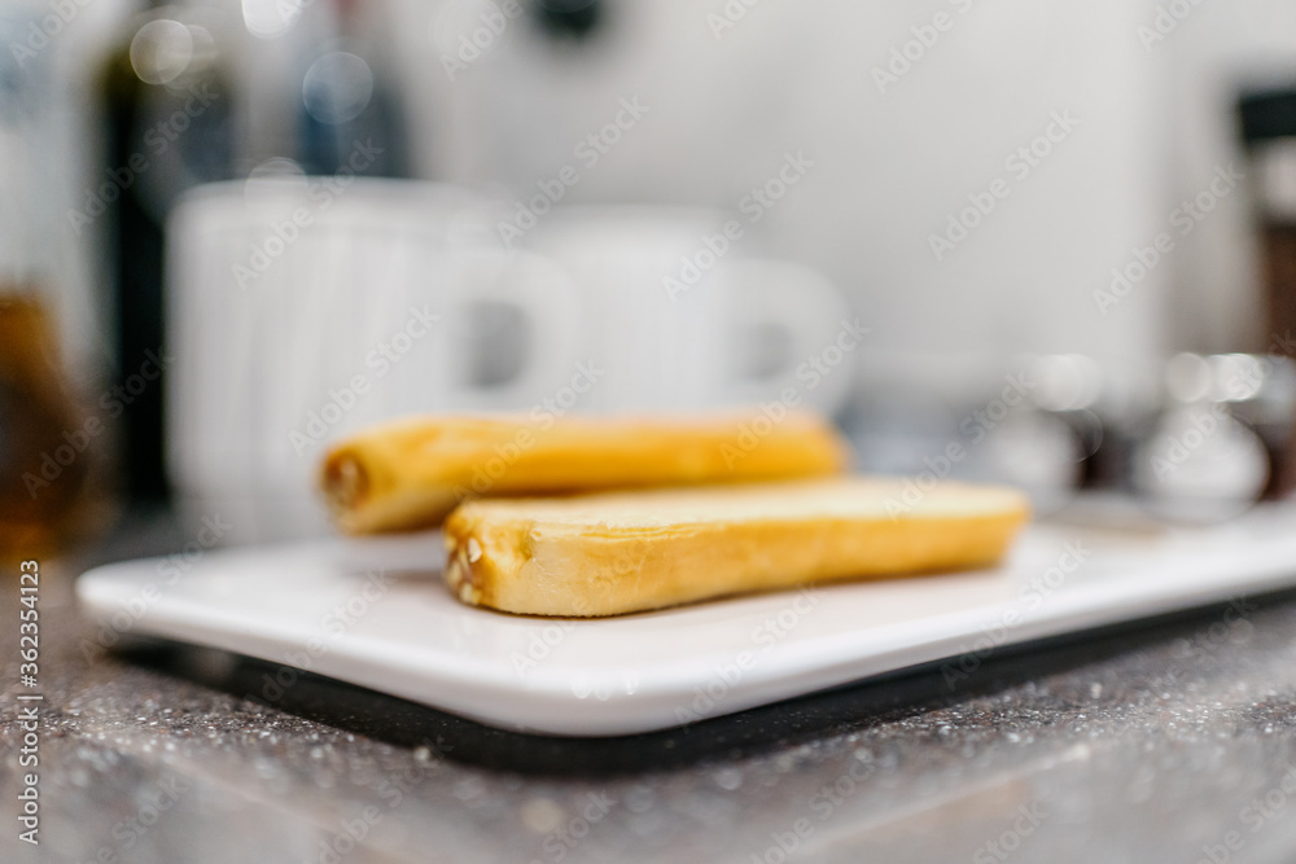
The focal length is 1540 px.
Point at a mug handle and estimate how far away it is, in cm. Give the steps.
Pixel: (538, 329)
Edge pixels: (513, 409), (520, 251)
Apparent size = sqrt((520 - 513)^2 + (409 - 251)^2) = 158 px
True size: about 6.0 cm
Depth = focal length * true size / apparent size = 1540 * 6.0 / 158 = 58.5 cm
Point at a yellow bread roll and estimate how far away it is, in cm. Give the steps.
Pixel: (714, 544)
Edge pixels: (450, 560), (1025, 518)
Apparent size = sqrt((1025 - 450)^2 + (560 - 518)^2) = 577 px
True size: about 13.4 cm
Depth = focal length * true size / apparent size = 1540 * 13.4 / 577 = 35.8 cm
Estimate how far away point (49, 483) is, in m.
0.498
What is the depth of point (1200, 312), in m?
0.701
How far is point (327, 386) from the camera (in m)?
0.512
